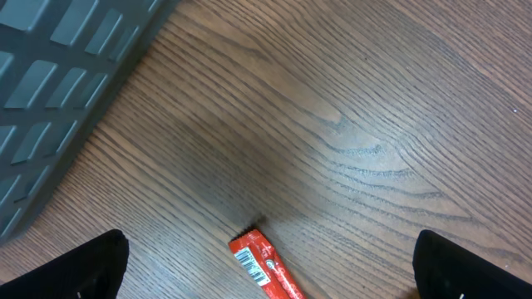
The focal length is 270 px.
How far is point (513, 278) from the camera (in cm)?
6.3
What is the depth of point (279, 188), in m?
0.220
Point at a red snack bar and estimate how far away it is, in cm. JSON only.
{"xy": [252, 248], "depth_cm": 21.5}
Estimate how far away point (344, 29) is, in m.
0.207
